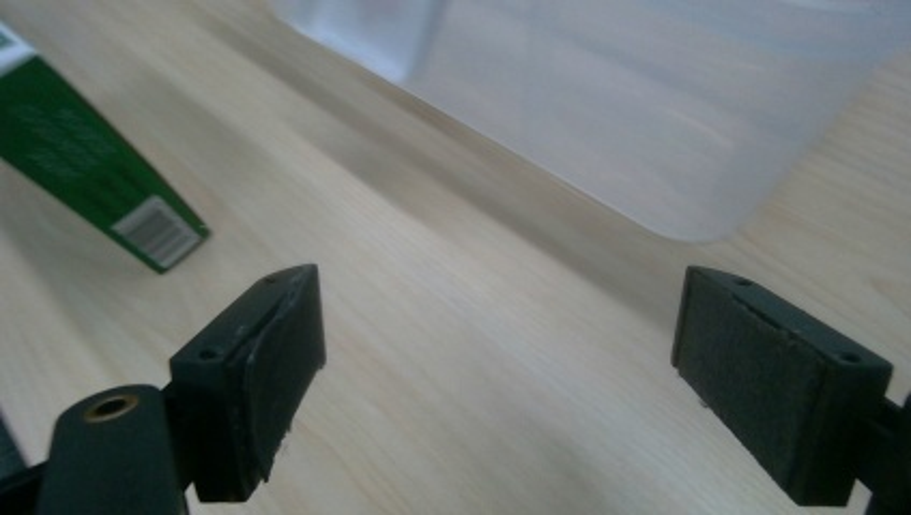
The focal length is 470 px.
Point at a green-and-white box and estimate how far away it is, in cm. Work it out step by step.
Location: (65, 146)
Opposite edges: (45, 188), (108, 125)
Size in pixels = sqrt((108 - 45)^2 + (188 - 125)^2) = 89 px
True size ≈ 2.8 cm
Distance = focal length * true size / size in pixels = 470 * 2.8 / 89 = 14.8 cm
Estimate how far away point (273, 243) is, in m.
0.202
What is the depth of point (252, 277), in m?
0.193
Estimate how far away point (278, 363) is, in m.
0.075
